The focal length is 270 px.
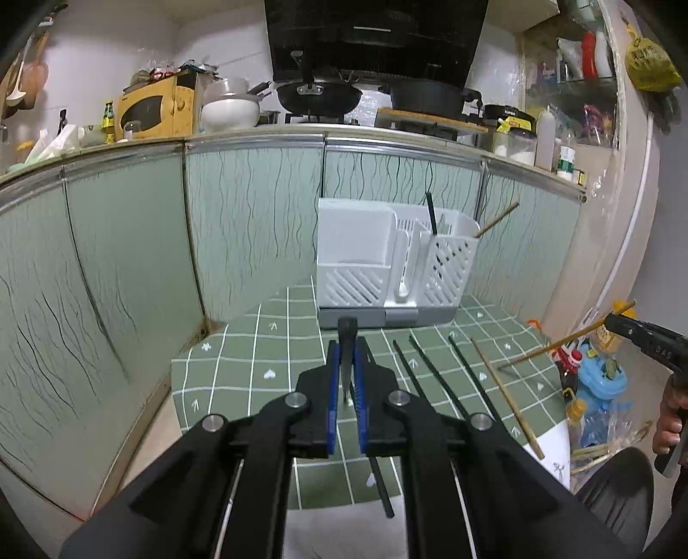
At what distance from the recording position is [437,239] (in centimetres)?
35.0

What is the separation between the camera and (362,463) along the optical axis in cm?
22.2

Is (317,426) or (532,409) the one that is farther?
(532,409)

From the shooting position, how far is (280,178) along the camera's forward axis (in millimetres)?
682

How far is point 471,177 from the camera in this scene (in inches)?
25.16

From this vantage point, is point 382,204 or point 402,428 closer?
point 402,428

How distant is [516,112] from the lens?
2.404 feet

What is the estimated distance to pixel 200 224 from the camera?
75.9 cm

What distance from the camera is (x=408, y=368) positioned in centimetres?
34.0

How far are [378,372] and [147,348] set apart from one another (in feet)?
2.56

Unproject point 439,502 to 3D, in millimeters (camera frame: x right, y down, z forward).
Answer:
(21, 47, 40)

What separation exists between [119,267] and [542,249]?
1241mm

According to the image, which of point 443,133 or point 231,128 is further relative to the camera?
point 443,133

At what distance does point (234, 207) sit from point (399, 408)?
2.588 feet

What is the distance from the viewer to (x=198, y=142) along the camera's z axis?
630 millimetres

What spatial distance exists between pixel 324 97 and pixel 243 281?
2.268ft

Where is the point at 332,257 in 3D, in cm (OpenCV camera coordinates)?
(-1.7, -3.9, 37.6)

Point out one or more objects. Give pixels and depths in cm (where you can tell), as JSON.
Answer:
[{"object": "white slotted utensil holder", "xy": [386, 262], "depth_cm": 37.3}, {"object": "wooden chopstick", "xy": [572, 338]}]
